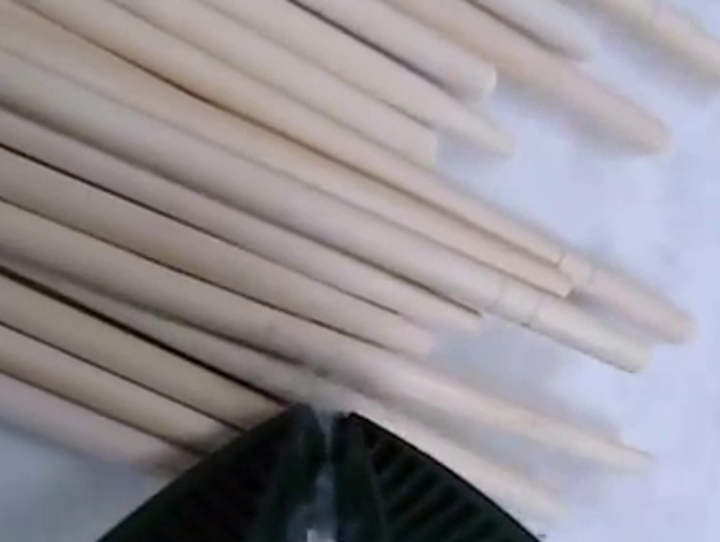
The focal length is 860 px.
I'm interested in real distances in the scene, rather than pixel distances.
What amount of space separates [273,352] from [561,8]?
0.075m

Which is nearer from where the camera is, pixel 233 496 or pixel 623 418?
pixel 233 496

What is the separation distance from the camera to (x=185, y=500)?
0.362ft

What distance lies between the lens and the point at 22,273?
0.419 ft

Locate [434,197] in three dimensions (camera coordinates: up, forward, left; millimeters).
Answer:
(12, 142, -12)

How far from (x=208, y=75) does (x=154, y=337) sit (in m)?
0.040

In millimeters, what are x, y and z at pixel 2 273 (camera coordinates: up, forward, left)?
(-1, 128, 52)

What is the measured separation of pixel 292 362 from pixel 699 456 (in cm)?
8.1

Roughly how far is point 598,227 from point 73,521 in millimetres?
101

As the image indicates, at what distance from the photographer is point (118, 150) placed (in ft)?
0.424

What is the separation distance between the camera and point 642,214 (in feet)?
0.516

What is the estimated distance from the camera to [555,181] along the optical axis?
6.05 inches

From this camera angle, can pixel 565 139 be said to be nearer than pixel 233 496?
No

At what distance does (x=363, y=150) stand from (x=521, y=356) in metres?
0.046

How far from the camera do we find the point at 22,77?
0.126m

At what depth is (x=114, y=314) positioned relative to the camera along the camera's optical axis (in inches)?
5.13

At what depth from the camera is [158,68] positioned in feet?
0.435

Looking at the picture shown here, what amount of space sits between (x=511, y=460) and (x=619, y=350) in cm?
2.7

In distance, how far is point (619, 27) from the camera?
15.4cm

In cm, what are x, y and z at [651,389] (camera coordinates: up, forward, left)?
(-2.2, 15.8, -5.4)
